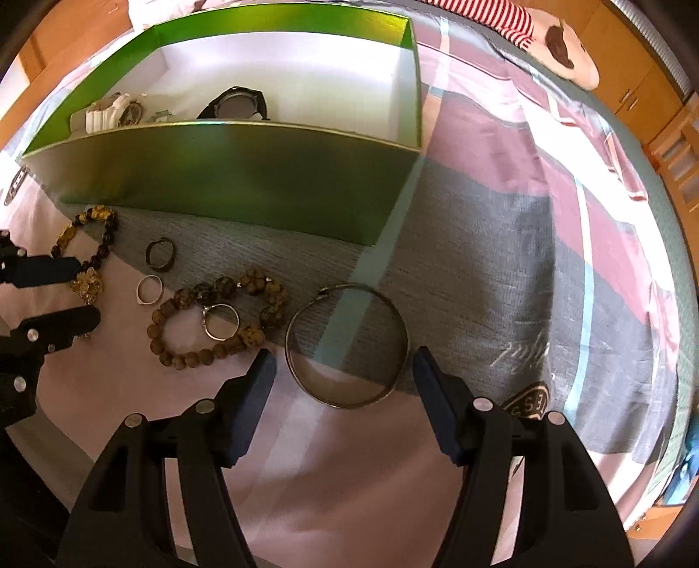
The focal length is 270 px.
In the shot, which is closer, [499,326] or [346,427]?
[346,427]

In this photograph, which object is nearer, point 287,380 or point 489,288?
point 287,380

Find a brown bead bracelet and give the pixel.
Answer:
[218, 318]

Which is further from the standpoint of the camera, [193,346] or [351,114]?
[351,114]

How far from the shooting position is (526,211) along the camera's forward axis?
0.157 metres

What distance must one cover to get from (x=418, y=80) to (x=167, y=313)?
16.9 cm

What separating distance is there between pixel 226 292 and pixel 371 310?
7.3cm

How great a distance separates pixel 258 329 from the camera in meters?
0.121

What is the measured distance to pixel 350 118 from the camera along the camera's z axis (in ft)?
0.579

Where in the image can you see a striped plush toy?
(537,31)

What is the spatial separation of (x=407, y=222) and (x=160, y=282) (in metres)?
0.146

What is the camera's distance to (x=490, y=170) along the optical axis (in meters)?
0.178

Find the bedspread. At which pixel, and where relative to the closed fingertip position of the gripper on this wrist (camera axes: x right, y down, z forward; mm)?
[502,271], offset (98, -45, 20)

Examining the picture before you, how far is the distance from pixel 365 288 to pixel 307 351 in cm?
4.3

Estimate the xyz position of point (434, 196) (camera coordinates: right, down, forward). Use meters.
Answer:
(0.058, -0.057, 0.161)

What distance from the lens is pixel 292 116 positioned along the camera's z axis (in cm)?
17.1

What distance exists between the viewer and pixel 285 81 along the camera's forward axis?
0.613 ft

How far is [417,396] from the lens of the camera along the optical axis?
12.3 cm

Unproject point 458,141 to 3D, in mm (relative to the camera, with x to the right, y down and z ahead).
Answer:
(93, -117, 185)

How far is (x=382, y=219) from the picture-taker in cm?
12.0

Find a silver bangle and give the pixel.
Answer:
[347,344]
